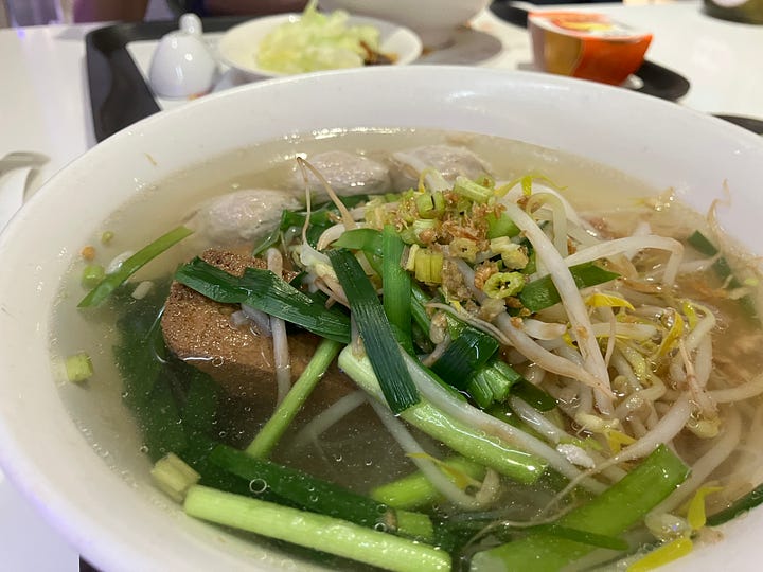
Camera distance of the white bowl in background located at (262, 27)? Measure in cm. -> 57.2 cm
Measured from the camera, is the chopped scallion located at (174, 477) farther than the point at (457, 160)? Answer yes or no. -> no
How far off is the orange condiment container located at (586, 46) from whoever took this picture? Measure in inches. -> 20.3 in
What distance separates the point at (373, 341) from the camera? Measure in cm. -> 31.7 cm
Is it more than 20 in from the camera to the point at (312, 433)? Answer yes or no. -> no
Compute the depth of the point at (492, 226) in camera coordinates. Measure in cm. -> 32.7 cm
